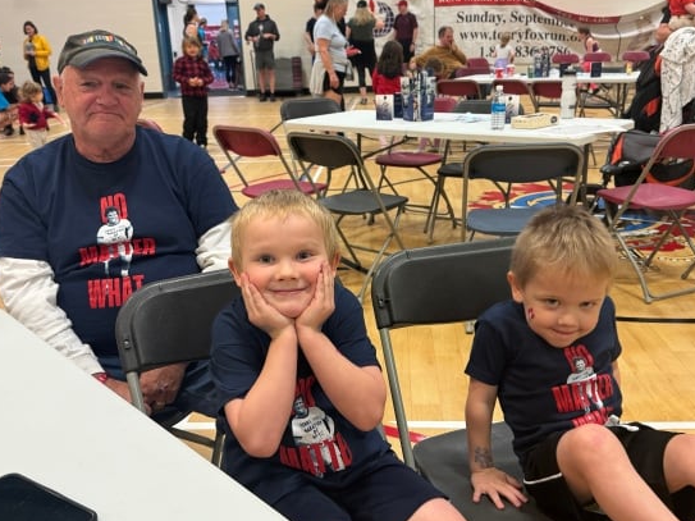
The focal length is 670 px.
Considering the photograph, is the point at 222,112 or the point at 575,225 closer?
the point at 575,225

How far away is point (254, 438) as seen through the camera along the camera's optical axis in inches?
49.0

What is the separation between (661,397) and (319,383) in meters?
1.99

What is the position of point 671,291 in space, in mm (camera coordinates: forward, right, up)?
(3956, 1920, -182)

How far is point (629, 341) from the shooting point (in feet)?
10.9

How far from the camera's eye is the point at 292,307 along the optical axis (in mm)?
1333

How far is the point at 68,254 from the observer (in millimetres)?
1877

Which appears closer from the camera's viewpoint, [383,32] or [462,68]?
[462,68]

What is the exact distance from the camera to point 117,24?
16.6 meters

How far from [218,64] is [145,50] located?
11.5ft

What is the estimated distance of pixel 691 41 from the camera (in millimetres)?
4826

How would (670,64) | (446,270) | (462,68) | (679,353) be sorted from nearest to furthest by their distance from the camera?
(446,270) → (679,353) → (670,64) → (462,68)

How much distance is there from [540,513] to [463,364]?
180 centimetres

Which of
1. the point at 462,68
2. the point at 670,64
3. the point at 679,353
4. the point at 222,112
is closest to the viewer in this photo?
the point at 679,353

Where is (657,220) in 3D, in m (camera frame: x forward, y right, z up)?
(5.17, 2.40, 0.31)

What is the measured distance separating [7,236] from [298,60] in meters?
14.7

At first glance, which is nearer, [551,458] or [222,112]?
[551,458]

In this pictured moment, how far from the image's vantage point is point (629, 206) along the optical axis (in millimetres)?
3833

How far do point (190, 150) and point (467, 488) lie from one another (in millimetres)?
1236

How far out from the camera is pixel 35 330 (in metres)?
1.78

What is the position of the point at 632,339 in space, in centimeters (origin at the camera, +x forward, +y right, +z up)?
(335, 143, -40)

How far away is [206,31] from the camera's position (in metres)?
19.2

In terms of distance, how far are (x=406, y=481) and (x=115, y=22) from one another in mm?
17425
